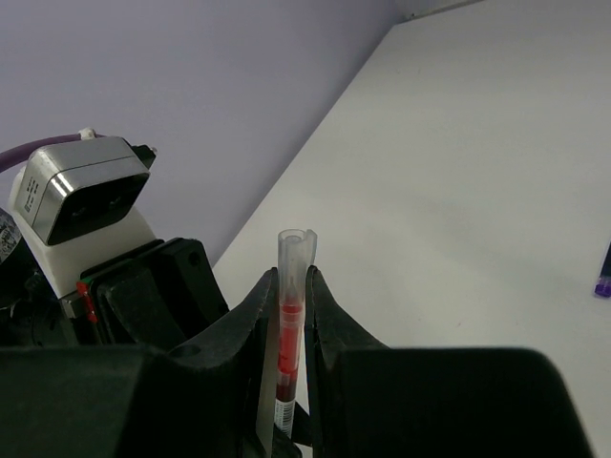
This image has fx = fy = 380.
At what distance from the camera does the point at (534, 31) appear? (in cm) The camera is 43.7 cm from the point at (534, 31).
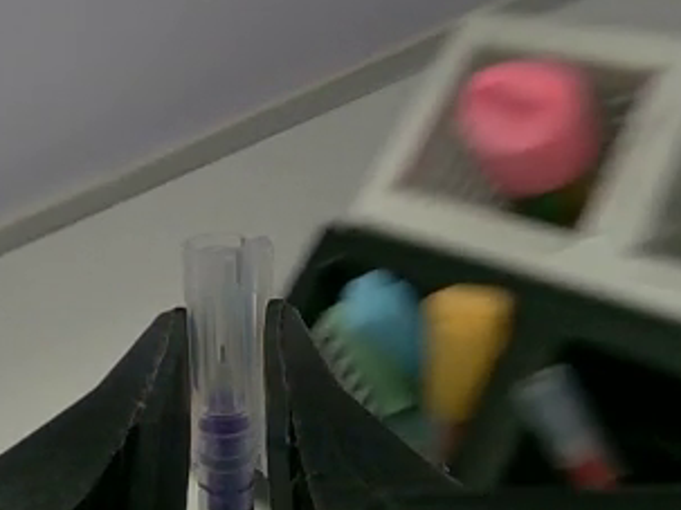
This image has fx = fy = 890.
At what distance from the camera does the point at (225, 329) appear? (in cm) The camera is 13.8 cm from the point at (225, 329).
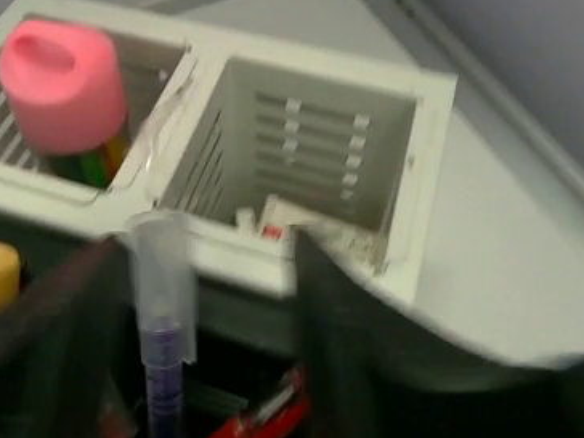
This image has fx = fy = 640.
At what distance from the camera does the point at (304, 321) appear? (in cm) The camera is 13.2 cm from the point at (304, 321).
